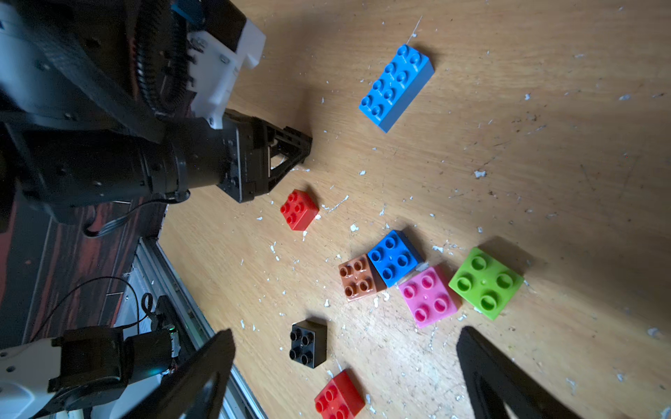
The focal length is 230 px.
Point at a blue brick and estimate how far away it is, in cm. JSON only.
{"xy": [409, 72], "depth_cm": 20.1}
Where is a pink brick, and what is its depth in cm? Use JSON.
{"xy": [432, 300], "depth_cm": 16.8}
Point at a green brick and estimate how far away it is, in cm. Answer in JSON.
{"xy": [483, 281], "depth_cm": 15.2}
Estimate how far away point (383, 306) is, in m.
0.208
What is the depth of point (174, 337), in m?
0.397
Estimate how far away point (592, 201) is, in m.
0.141
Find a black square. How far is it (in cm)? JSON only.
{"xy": [308, 332], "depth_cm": 22.8}
